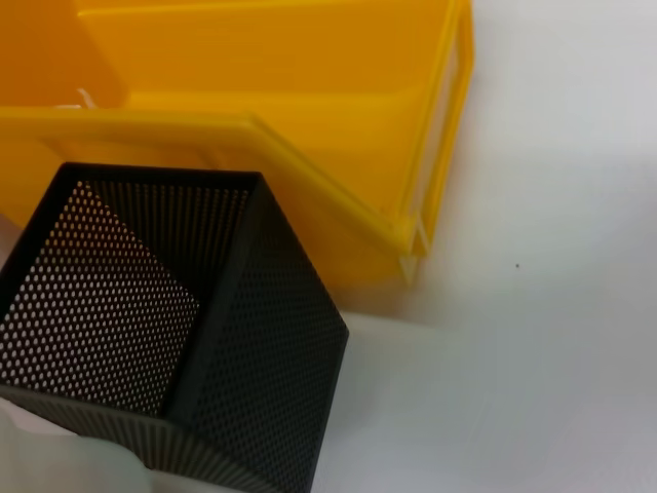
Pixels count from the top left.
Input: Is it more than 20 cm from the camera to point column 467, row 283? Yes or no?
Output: yes
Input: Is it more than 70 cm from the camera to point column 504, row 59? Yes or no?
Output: no
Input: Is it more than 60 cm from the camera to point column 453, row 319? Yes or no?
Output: no
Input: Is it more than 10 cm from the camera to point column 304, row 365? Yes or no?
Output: yes
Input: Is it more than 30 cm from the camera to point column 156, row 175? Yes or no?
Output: no
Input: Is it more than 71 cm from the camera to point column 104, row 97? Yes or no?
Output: no
